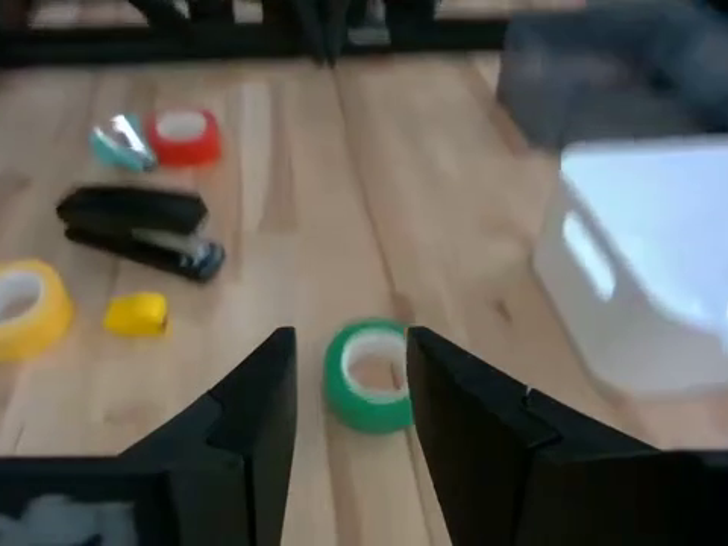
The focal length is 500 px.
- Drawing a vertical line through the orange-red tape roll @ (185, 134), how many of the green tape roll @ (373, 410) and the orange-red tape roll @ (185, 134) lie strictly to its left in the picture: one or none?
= none
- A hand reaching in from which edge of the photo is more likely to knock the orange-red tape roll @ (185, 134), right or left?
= left
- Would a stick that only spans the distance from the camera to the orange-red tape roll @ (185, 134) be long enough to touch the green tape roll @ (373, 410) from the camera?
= yes
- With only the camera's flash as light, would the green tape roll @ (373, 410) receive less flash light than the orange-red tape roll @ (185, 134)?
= no
